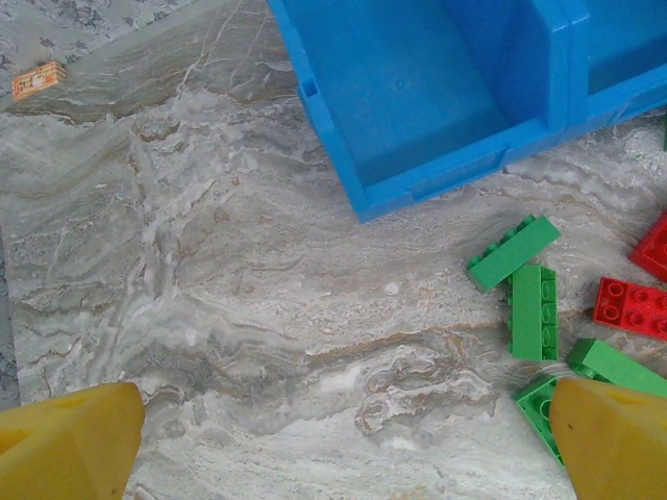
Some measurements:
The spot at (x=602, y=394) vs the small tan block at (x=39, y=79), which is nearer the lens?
The spot at (x=602, y=394) is nearer the lens.

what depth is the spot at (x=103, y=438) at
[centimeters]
It's roughly 8.0 centimeters from the lens.

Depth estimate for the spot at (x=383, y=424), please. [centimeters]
The spot at (x=383, y=424) sits about 30.7 centimeters away.

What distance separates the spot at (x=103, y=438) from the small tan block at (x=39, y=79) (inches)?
Roughly 20.7 inches in a straight line.

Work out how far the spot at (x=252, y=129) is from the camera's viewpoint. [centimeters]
38.2 centimeters or so.

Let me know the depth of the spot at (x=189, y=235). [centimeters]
Maybe 37.3 centimeters.

